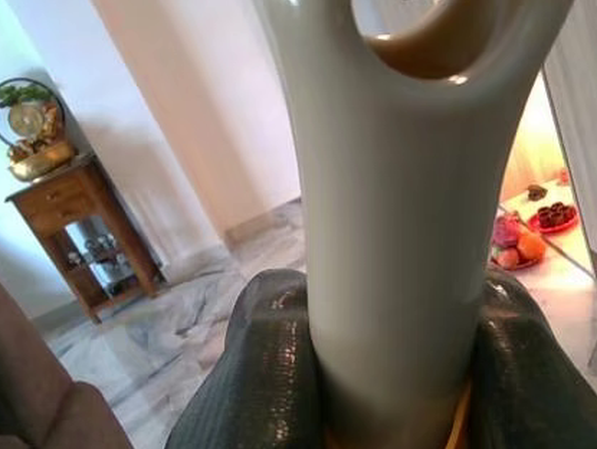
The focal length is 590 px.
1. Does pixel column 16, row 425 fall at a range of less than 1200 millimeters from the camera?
Yes
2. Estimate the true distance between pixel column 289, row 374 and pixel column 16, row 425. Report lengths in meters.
Approximately 0.952 meters
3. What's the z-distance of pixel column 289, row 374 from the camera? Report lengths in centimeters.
Approximately 6.5 centimeters
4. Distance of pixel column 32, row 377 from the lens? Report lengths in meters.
Approximately 0.928 meters
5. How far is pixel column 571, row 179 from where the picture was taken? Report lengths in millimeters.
Approximately 1321 millimeters
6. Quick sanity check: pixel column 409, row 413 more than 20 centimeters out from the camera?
No
